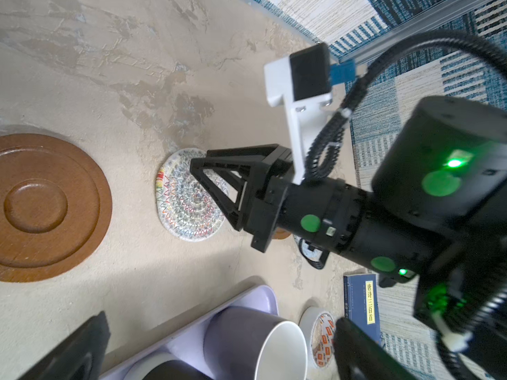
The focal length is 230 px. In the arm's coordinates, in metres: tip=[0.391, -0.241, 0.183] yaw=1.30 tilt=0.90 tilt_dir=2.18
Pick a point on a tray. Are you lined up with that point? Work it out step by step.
Tray: pixel (182, 342)
Spot straight below the gripper: (106, 282)
Error right in the image: about 0.085 m
Error up in the image: about -0.069 m
Image right, in the arm's axes = (cos(yaw), sin(yaw)) = (cos(1.30), sin(1.30)) = (0.267, 0.964)
Image up, in the arm's axes = (-sin(yaw), cos(yaw)) = (-0.964, 0.267)
Move = error right * image right + error up * image up = 0.085 * (0.267, 0.964) + (-0.069) * (-0.964, 0.267) = (0.089, 0.064) m
Goal = tip + move = (0.391, -0.241) + (0.089, 0.064) = (0.480, -0.177) m
Length of the move = sqrt(0.089^2 + 0.064^2) = 0.110 m
Lined up (within 0.02 m)? 0.110 >= 0.02, so no
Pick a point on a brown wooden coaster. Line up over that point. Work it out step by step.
Brown wooden coaster: pixel (23, 202)
Spot straight below the gripper: (106, 282)
Error right in the image: about -0.069 m
Error up in the image: about 0.064 m
Image right, in the arm's axes = (cos(yaw), sin(yaw)) = (cos(1.30), sin(1.30)) = (0.267, 0.964)
Image up, in the arm's axes = (-sin(yaw), cos(yaw)) = (-0.964, 0.267)
Move = error right * image right + error up * image up = -0.069 * (0.267, 0.964) + 0.064 * (-0.964, 0.267) = (-0.080, -0.049) m
Goal = tip + move = (0.391, -0.241) + (-0.080, -0.049) = (0.311, -0.290) m
Length of the move = sqrt((-0.080)^2 + (-0.049)^2) = 0.094 m
Lined up already (within 0.02 m)? 0.094 >= 0.02, so no
